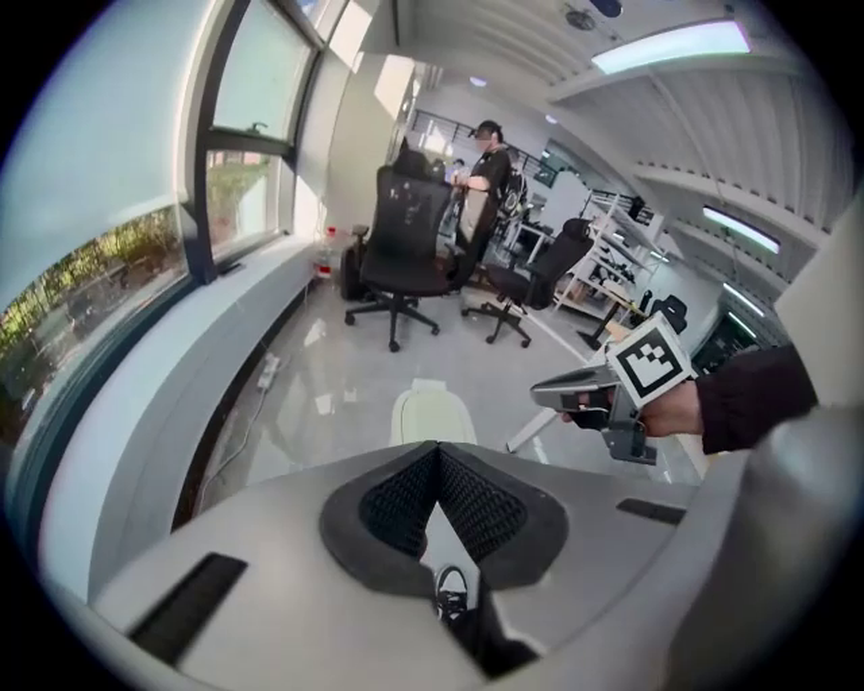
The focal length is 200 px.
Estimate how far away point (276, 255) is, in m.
1.008
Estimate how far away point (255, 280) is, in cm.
77.4
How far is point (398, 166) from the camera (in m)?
1.023
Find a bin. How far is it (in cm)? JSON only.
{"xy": [429, 413], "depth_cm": 53.4}
